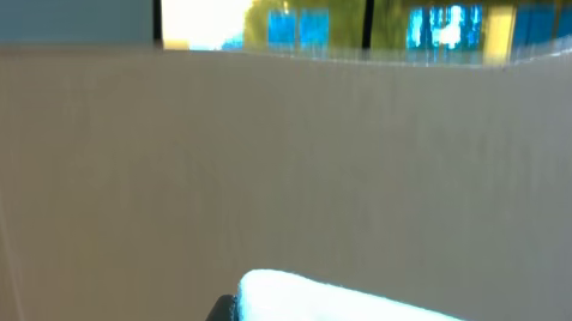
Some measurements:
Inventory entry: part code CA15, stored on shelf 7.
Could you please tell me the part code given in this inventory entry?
CA15
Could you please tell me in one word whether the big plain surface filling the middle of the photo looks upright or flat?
Upright
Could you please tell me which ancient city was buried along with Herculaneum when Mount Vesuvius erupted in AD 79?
Pompeii
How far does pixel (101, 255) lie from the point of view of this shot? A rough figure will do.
39 centimetres or so.
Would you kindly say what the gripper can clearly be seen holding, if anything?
Nothing that can clearly be seen
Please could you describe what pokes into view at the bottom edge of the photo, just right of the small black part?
A bright white object with a rounded corner
